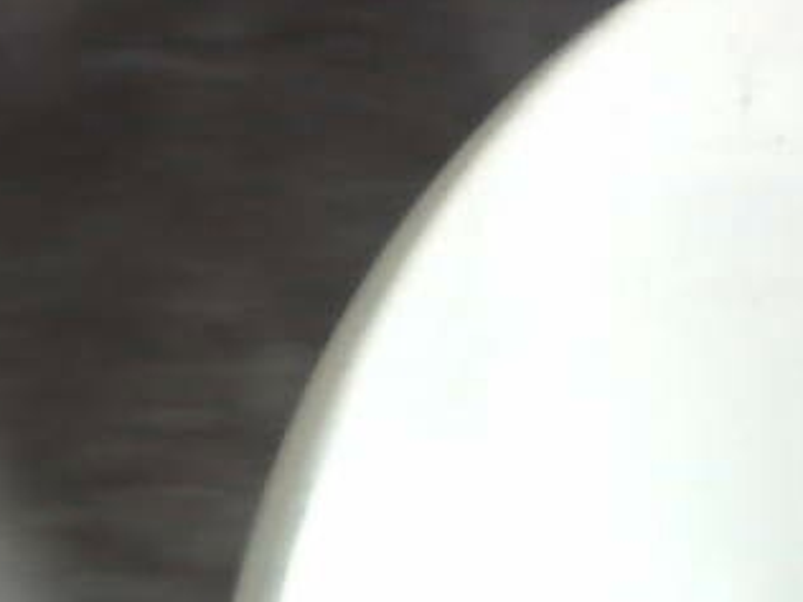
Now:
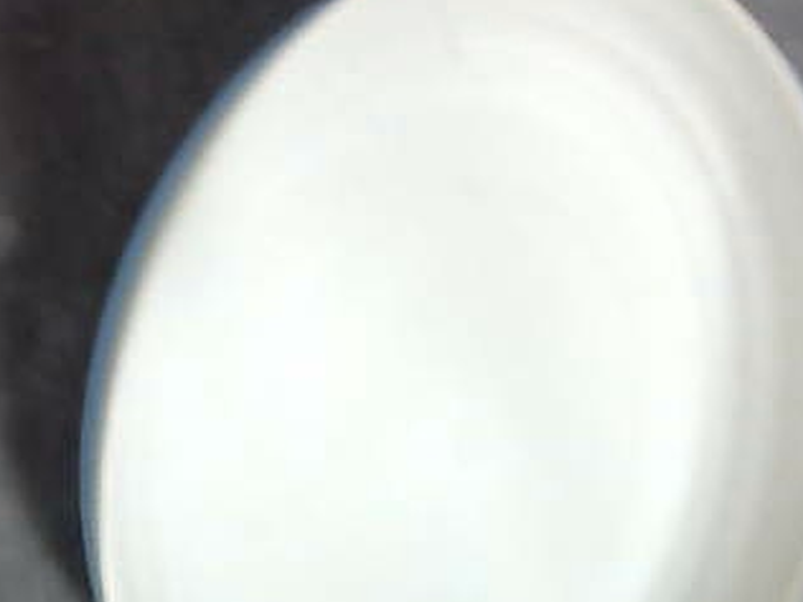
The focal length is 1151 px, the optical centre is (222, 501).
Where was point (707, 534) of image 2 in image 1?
out of view
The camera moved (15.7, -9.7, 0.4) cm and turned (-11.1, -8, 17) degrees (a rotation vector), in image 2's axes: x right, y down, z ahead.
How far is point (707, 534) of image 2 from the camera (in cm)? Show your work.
In image 1: out of view, so can't triangulate
Depth by eye: about 29.6 cm
